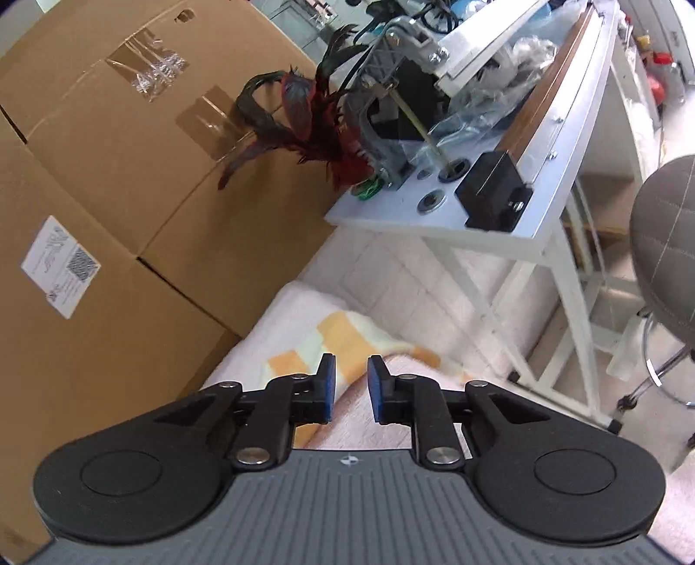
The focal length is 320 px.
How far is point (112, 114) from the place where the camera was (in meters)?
0.26

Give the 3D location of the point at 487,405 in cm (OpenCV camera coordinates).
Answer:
(3.5, 3.2, 7.3)

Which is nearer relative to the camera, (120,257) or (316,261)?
(120,257)

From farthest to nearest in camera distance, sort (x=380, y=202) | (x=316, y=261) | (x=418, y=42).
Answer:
(x=316, y=261), (x=380, y=202), (x=418, y=42)

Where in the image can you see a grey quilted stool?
[669,244]

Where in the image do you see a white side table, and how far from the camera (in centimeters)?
(463,230), 22.0 centimeters

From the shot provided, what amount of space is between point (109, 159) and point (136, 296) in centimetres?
16.1

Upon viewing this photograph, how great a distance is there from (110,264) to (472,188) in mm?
365

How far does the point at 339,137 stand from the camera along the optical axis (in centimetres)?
31.8

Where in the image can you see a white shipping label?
(59, 267)

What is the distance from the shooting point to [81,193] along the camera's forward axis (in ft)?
0.84

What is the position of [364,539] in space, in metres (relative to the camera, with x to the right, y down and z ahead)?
(0.002, 0.037, 0.035)

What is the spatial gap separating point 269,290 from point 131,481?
0.37m

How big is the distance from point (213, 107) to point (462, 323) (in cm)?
58.9

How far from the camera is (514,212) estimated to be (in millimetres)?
188

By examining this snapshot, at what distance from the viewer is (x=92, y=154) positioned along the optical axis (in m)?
0.25

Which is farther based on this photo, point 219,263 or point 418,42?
point 219,263

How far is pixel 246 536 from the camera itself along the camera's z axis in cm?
3.4

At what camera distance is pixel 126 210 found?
0.29 m

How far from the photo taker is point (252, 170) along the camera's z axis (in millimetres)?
358
